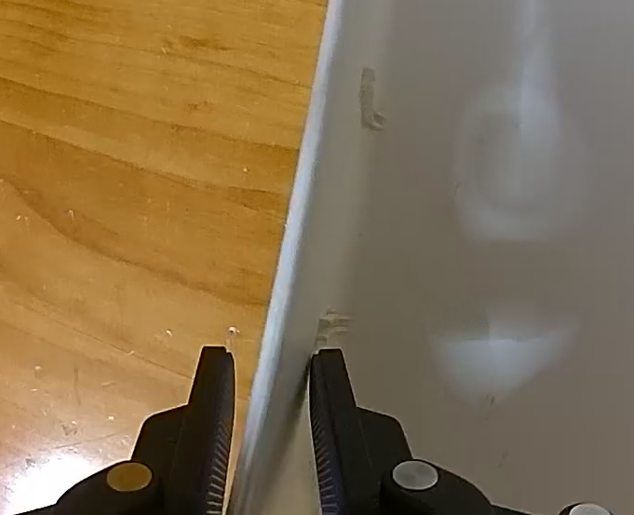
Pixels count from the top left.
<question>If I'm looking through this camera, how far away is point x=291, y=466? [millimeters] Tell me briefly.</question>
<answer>In this image, the depth of point x=291, y=466 is roughly 119 mm.</answer>
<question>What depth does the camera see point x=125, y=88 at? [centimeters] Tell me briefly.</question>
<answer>The distance between the lens and point x=125, y=88 is 15.9 cm.</answer>
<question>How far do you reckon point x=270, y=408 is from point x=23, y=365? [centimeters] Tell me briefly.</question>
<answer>In the real scene, point x=270, y=408 and point x=23, y=365 are separated by 9.3 cm, point to point.</answer>
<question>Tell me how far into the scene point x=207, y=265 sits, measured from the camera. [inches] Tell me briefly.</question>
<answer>Measured from the camera, point x=207, y=265 is 6.1 in away.</answer>
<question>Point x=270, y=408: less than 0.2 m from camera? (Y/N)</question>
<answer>Y</answer>
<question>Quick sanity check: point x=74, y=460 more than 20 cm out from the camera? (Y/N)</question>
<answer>N</answer>
